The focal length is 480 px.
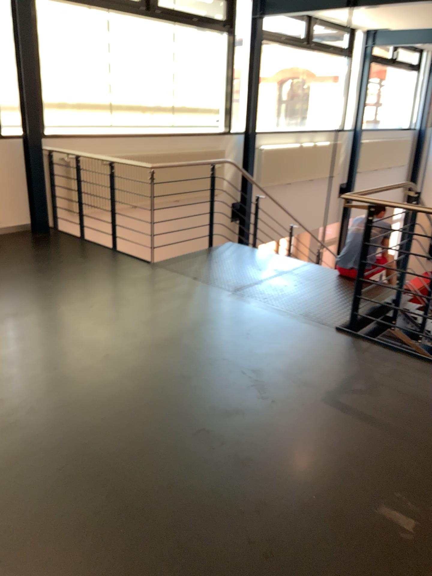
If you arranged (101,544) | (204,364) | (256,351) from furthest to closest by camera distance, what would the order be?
(256,351)
(204,364)
(101,544)

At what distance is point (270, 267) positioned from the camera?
4887 mm

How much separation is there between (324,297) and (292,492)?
2.40 meters

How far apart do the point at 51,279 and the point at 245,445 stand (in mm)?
2732

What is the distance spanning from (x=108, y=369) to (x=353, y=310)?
1.88 meters

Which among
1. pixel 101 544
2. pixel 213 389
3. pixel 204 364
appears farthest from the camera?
pixel 204 364

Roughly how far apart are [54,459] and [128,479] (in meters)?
0.37

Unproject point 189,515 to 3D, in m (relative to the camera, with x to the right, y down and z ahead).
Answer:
(-0.10, 0.93, 1.92)

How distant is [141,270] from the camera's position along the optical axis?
4.74m

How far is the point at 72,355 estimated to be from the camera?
10.1 ft

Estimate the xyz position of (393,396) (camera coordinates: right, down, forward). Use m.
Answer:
(1.03, 0.66, 2.78)

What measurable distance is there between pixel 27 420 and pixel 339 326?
2.29 meters

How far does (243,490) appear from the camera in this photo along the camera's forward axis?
80.7 inches

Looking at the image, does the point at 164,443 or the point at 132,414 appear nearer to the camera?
the point at 164,443

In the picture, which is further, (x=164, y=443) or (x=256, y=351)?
(x=256, y=351)

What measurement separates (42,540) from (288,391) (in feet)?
4.90

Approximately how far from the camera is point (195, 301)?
402 cm

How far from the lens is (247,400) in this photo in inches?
106

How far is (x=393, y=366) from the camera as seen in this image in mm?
3109

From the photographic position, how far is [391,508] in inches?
78.1

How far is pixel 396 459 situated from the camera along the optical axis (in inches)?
89.4

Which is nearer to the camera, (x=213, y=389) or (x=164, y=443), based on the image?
(x=164, y=443)

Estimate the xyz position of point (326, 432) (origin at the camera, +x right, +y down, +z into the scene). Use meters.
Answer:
(0.56, 0.76, 2.44)
